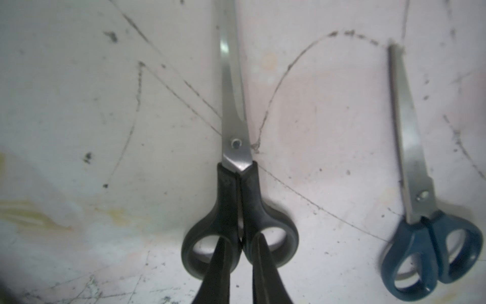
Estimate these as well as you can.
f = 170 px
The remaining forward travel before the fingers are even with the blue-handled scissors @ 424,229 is 7 millimetres.
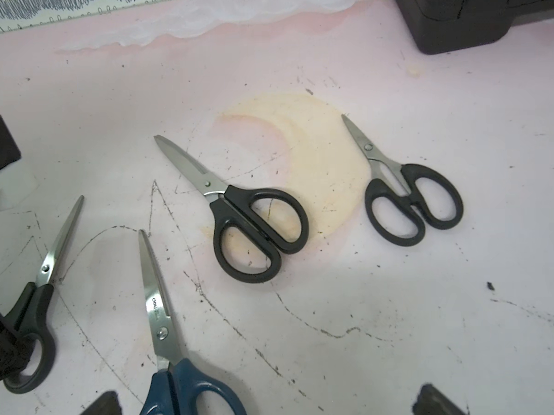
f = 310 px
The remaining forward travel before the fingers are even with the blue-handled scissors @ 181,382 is 59 millimetres.
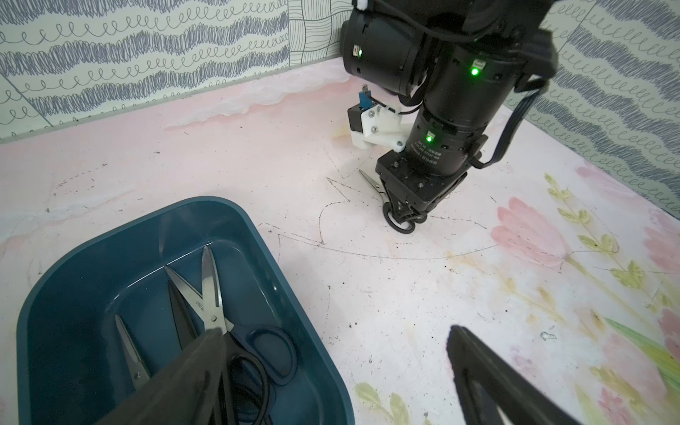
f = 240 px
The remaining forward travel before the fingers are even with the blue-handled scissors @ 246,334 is 86 millimetres.
